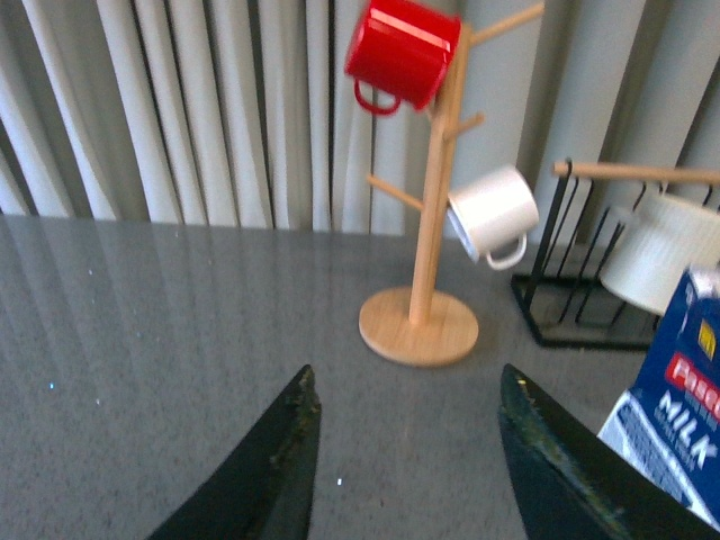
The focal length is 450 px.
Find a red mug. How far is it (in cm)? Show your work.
Pixel: (404, 53)
Edges: (352, 42), (444, 75)
Apparent size = √((444 − 352)² + (75 − 42)²) = 98 px
Actual size ≈ 6.9 cm
Distance from the camera = focal length × actual size ÷ apparent size = 450 × 6.9 ÷ 98 = 31.7 cm
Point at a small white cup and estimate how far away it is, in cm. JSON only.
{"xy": [492, 215], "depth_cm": 39.1}
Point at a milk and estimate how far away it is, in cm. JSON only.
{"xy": [677, 422], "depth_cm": 21.9}
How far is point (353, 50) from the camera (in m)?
0.32
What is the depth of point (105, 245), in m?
0.61
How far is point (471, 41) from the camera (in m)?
0.34
